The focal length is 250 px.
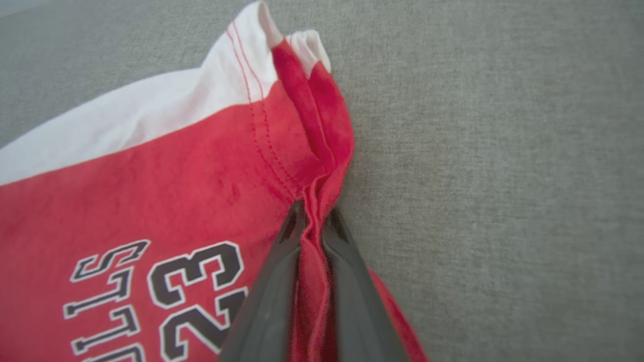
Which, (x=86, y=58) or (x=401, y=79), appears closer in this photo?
(x=401, y=79)

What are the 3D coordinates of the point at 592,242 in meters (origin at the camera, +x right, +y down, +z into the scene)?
(0.080, 0.012, 0.068)

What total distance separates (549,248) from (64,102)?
0.841 feet

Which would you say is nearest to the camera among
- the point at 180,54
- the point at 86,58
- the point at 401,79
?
the point at 401,79

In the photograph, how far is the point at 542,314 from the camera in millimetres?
68

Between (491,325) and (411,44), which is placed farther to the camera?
(411,44)

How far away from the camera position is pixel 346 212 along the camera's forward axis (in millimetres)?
88

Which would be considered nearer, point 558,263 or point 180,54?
point 558,263

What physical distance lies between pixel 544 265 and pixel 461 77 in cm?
6.8

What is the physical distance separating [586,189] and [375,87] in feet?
0.25

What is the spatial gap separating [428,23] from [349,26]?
3.3 centimetres

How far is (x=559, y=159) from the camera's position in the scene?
0.07 metres

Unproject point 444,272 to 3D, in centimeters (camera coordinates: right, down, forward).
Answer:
(3.9, 2.3, 7.7)

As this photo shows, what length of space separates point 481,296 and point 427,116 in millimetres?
62

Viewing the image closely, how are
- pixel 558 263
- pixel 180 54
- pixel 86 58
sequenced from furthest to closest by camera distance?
pixel 86 58 > pixel 180 54 > pixel 558 263

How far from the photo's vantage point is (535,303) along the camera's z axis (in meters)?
0.07

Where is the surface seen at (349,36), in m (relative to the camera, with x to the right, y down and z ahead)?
(0.012, -0.070, 0.104)

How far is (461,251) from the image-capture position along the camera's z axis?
0.08m

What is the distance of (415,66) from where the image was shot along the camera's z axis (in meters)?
0.09

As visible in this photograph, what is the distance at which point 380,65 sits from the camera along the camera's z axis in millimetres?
97

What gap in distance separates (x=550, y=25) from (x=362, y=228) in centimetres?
10.1

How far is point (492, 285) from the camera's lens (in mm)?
73

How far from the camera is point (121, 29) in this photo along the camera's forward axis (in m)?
0.15
